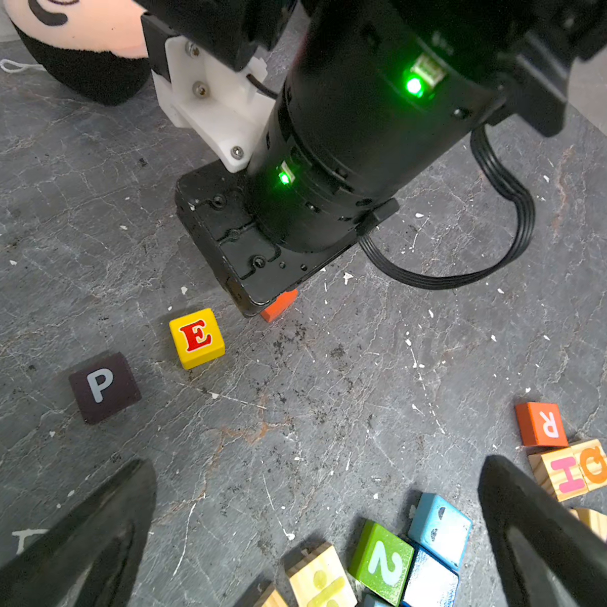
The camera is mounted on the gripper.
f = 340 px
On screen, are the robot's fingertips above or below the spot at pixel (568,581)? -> Above
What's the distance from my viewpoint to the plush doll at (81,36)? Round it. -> Around 10 inches
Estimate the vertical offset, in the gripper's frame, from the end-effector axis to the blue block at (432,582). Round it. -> Down by 6 inches
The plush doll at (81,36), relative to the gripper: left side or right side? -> Left
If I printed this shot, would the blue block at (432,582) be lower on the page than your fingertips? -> Yes
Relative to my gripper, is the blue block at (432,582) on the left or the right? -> Right
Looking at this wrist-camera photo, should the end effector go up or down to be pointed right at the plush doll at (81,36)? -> Up
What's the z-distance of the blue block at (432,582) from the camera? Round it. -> Around 8 inches
